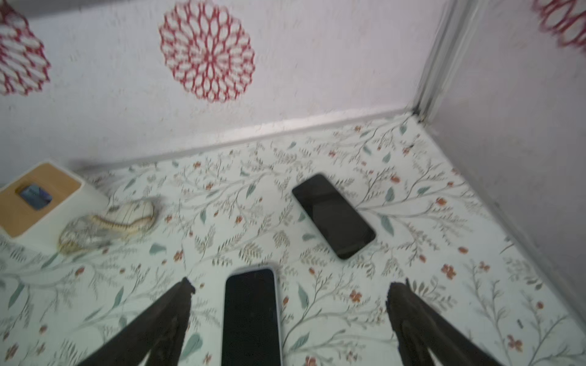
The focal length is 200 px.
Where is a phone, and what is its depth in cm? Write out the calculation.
Location: (342, 226)
Edges: (308, 178), (360, 249)
Apparent size = sqrt((360 - 308)^2 + (249 - 178)^2) = 88 px
Actual size: about 14.4 cm
Distance from the camera = focal length * actual size / apparent size = 200 * 14.4 / 88 = 32.7 cm
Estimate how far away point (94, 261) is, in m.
0.355
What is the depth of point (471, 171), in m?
0.417
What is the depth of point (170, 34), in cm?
37.3
